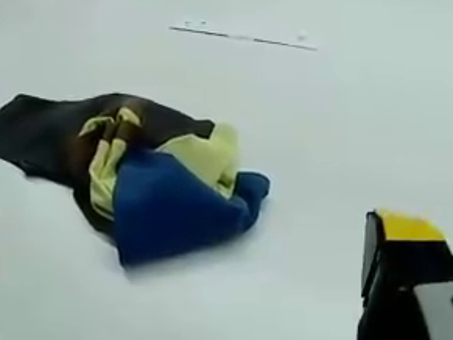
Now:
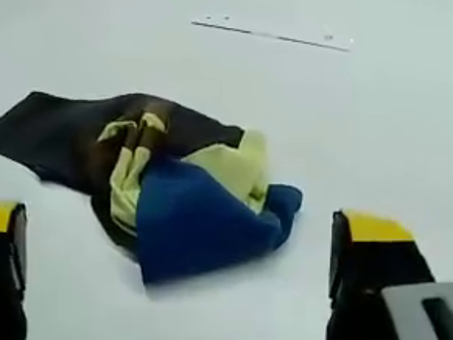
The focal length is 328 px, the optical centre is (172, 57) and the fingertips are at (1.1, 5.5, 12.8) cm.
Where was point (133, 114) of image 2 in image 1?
[110, 111]
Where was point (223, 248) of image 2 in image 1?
[194, 231]
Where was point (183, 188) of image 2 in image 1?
[156, 176]
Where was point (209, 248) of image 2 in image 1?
[180, 231]
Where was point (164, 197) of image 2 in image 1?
[138, 184]
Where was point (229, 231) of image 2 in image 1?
[199, 215]
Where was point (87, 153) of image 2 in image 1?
[69, 150]
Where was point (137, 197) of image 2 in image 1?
[114, 184]
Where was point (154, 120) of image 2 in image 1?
[130, 115]
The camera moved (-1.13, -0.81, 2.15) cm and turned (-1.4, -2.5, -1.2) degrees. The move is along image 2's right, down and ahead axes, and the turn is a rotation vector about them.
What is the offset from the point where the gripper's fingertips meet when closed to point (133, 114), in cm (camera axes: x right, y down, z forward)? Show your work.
Same point in image 1: (110, 111)
Lens distortion: small
Without the rotation = (110, 111) rotated by (1.4, 2.5, 1.2) degrees = (124, 101)
Parallax in y = 101 - 114 = -13 px
Pixels from centre = 101 - 57 = 44 px
Depth = (focal length * move down - pixels from centre * move ahead) / parallax = (328 * (-0.81) - 44 * 2.15) / (-13) = (-265.68 - 94.6) / (-13) = -360.28 / (-13) = 27.7 cm
Right of the camera = (x - centre x) * depth / focal length = (133 - 172) * 27.7 / 328 = -3.3 cm
Down from the camera = (y - centre y) * depth / focal length = (114 - 57) * 27.7 / 328 = 4.8 cm
Offset = (right, down, depth) - fingertips = (-3.3, 4.8, 27.7) - (1.1, 5.5, 12.8) = (-4.4, -0.7, 14.9) cm
Between the fingers? no
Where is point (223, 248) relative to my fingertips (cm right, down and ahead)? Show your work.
Same point in image 1: (194, 231)
Lens distortion: too large to triangulate
Depth by eye ~ 18.3 cm
Right of the camera ~ 3.3 cm
Down from the camera ~ 12.2 cm
Offset = (right, down, depth) - fingertips = (3.3, 12.2, 18.3) - (1.1, 5.5, 12.8) = (2.2, 6.7, 5.5) cm
Between the fingers? no
